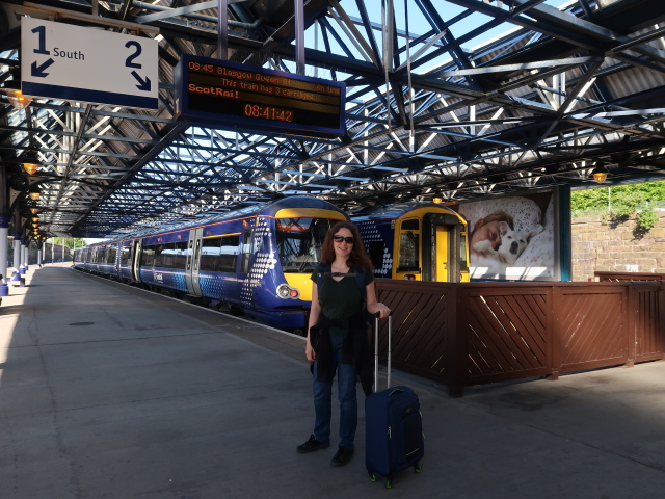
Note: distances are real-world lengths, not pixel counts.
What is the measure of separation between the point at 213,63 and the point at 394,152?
40.5 ft

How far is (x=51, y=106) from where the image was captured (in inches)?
512

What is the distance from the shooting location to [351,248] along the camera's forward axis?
3.94 meters

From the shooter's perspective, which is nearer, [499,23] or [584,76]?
[499,23]

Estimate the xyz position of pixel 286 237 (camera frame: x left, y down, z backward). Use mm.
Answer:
(1088, -281, -11977)

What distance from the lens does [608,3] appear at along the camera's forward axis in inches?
342

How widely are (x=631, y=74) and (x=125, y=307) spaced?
15596 millimetres

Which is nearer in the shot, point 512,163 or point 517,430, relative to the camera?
point 517,430

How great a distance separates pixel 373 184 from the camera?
1134 inches

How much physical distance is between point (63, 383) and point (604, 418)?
613 centimetres

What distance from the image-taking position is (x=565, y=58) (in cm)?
992

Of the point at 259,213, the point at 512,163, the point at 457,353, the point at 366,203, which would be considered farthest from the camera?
the point at 366,203

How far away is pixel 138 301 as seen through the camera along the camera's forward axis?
678 inches

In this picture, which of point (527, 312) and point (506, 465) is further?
point (527, 312)

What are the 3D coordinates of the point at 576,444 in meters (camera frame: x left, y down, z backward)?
(-2.04, 1.63, -4.26)

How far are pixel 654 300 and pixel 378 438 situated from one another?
6249 millimetres

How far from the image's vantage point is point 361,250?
4012mm

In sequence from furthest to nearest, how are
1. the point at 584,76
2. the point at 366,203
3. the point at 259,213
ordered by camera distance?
1. the point at 366,203
2. the point at 259,213
3. the point at 584,76

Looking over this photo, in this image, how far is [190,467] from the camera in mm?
3795

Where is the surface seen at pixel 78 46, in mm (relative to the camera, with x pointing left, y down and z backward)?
(3273, -2617, -6559)

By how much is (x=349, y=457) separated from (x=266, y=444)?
30.5 inches

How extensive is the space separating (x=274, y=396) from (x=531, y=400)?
281 centimetres

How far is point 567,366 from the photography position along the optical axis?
665cm
